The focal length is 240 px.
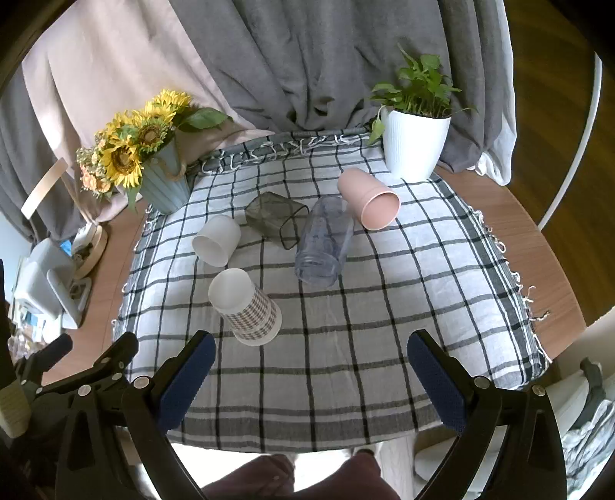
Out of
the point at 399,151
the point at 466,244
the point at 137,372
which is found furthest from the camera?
the point at 399,151

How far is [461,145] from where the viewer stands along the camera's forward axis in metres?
0.42

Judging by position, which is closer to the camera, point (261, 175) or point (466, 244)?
point (466, 244)

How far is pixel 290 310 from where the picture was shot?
0.32 metres

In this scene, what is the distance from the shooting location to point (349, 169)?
0.40m

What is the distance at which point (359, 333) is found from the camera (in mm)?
291

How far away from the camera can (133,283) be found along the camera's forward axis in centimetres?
38.1

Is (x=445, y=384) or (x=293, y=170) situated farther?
(x=293, y=170)

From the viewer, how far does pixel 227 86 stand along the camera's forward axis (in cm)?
44.6

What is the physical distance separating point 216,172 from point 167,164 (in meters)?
0.17

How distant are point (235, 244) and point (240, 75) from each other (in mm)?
377

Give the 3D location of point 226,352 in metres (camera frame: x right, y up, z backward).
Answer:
(-0.116, -0.121, -0.295)

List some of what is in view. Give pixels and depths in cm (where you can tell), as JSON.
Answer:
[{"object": "sunflower vase", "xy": [162, 181], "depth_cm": 41.2}, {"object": "white plant pot", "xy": [415, 146], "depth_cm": 37.7}, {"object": "clear plastic cup", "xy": [325, 240]}, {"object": "plaid paper cup", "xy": [246, 308], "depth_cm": 23.9}, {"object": "pink cup", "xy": [369, 200], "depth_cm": 33.3}, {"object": "dark glass cup", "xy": [275, 217]}]

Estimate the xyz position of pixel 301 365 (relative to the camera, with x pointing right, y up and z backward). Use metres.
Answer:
(-0.012, -0.127, -0.276)

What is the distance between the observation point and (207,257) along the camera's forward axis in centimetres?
37.0

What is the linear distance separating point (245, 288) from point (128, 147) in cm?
33.4

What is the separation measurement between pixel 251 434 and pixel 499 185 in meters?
0.71

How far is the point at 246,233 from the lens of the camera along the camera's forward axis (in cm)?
41.6
